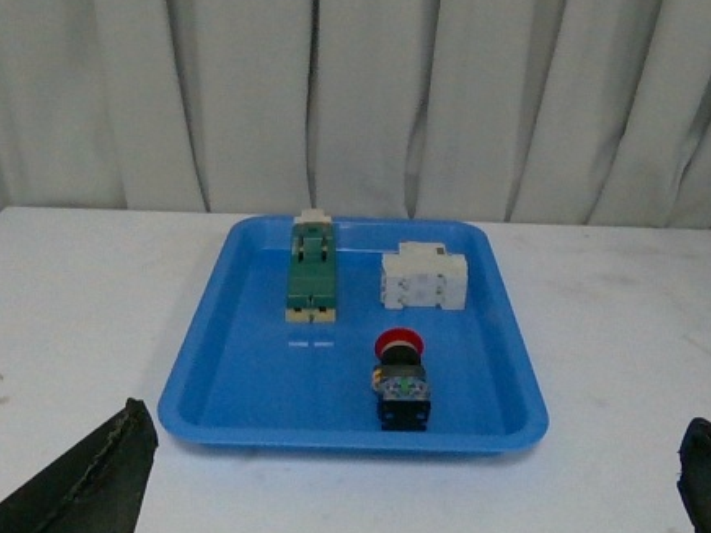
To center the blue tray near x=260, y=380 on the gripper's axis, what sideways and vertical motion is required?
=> Move the gripper 7.7 centimetres left and 25.7 centimetres down.
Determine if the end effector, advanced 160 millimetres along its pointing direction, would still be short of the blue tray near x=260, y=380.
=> yep
